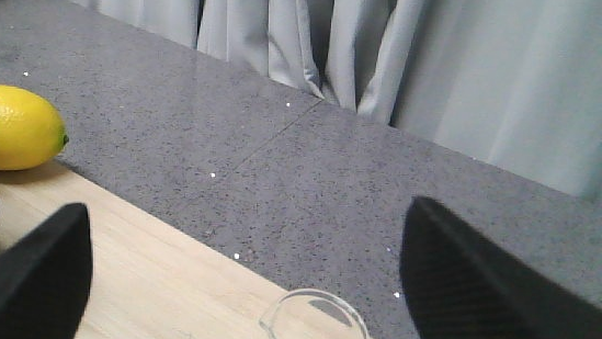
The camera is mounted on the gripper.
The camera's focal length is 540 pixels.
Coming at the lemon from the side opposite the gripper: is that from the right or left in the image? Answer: left
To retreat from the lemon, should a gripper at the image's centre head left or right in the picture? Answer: right
